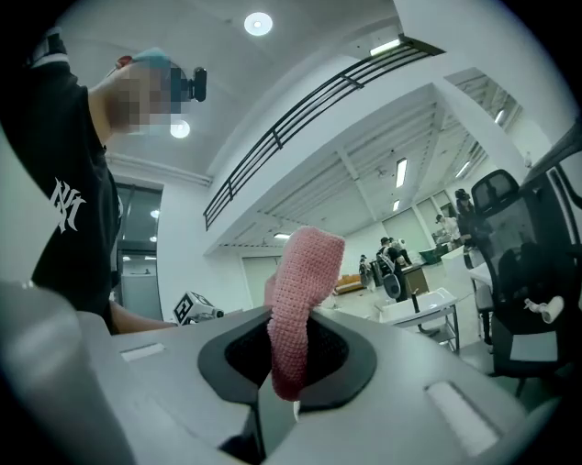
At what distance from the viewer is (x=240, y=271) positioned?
161.93 inches

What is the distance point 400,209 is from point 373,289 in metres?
3.669

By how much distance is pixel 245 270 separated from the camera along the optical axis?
4.409 metres

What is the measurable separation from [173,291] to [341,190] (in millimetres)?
4511

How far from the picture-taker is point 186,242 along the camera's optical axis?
125.25 inches

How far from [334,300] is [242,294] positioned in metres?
3.786

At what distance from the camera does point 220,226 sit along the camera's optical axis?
9.152 ft

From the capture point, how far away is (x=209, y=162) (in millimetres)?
3864

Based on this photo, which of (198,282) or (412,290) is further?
(198,282)

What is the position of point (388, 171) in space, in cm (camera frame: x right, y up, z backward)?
(224.3, 140.3, -268.3)

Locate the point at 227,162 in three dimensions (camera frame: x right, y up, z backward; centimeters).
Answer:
(-182.5, 201.8, -356.0)

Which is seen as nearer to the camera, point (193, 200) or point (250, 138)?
point (250, 138)

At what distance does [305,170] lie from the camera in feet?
5.772

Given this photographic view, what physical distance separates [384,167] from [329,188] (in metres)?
1.139

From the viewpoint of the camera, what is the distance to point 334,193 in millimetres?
3050

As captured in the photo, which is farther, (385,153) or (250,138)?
(250,138)

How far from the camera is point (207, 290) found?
3.113 m

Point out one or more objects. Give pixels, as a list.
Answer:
- cloth (302, 299)
